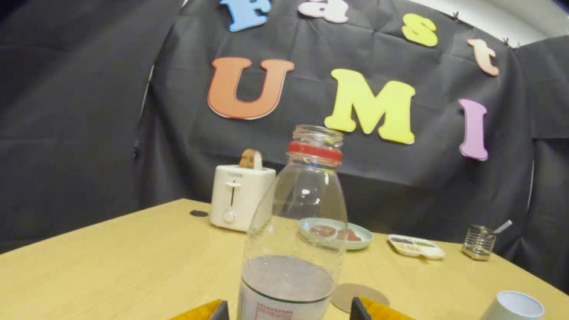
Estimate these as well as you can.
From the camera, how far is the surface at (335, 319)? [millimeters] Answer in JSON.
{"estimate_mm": 243}

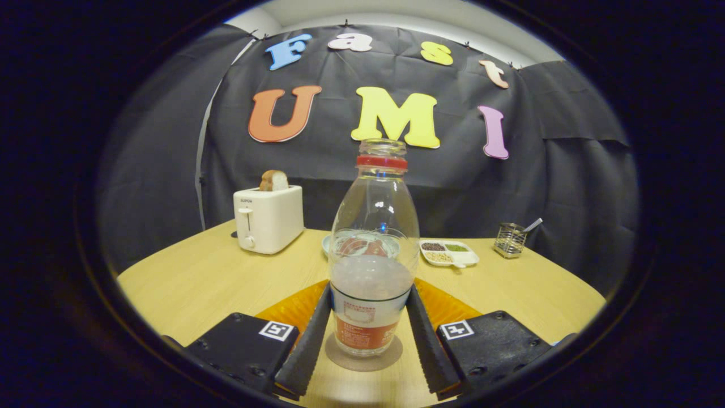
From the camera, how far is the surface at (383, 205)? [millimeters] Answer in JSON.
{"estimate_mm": 103}

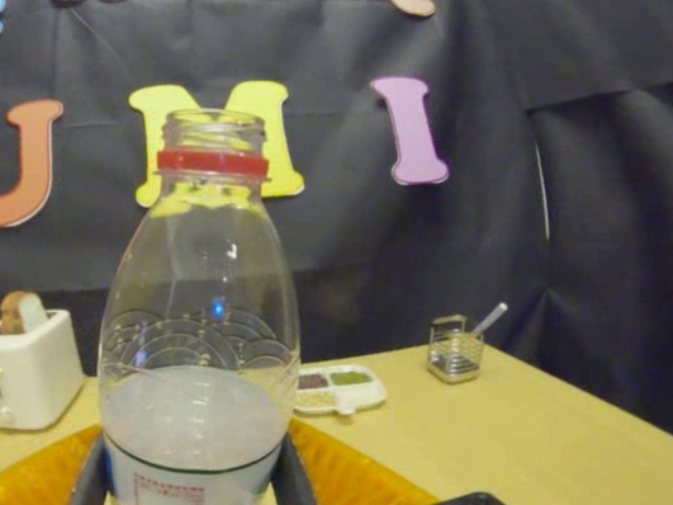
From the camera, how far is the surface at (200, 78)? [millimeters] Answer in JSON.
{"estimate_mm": 790}

